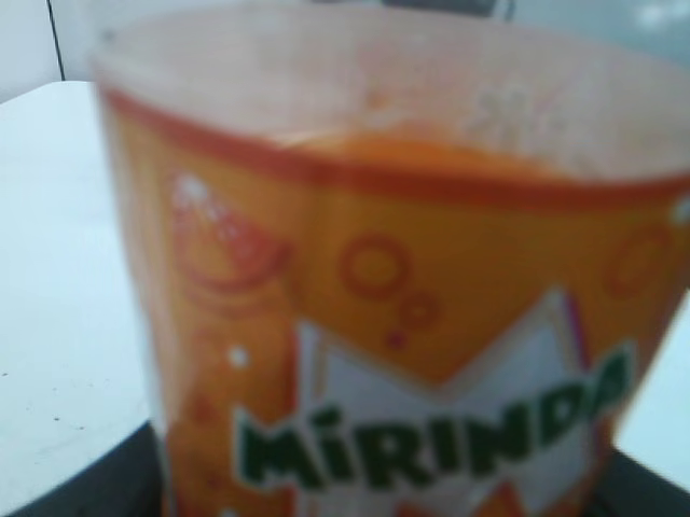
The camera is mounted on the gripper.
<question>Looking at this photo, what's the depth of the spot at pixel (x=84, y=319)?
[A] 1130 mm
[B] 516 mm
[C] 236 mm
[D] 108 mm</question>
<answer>[C] 236 mm</answer>
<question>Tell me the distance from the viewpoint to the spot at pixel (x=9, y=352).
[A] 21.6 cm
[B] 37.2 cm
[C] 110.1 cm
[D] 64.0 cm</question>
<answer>[A] 21.6 cm</answer>
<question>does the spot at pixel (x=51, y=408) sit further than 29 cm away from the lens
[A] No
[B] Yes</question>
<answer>[A] No</answer>
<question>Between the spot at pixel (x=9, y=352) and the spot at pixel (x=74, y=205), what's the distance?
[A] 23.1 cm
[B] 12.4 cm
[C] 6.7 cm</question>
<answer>[B] 12.4 cm</answer>
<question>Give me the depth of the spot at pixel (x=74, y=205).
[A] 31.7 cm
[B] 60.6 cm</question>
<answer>[A] 31.7 cm</answer>
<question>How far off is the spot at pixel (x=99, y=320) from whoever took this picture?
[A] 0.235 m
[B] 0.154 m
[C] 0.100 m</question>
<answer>[A] 0.235 m</answer>
